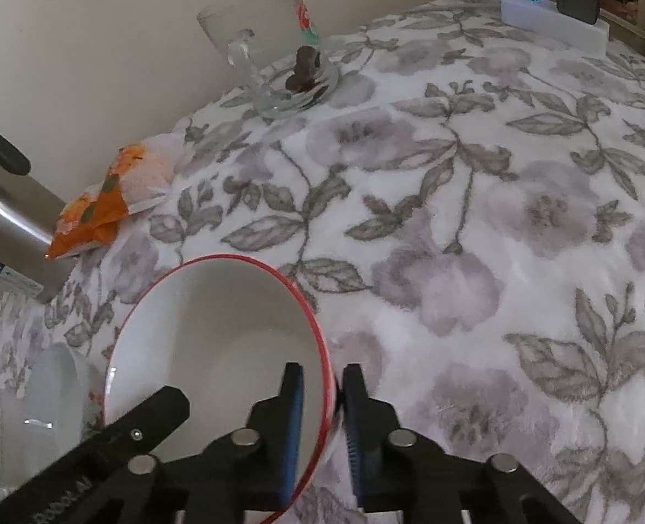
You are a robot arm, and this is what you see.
Range to the spot at pixel [473, 507] (cm)? Answer: 5.8
depth from camera for the spot at pixel [272, 184]
In cm, please. Answer: 23.5
Is it the spot at pixel [276, 70] or the spot at pixel [340, 511] that's closer to the camera? Answer: spot at pixel [340, 511]
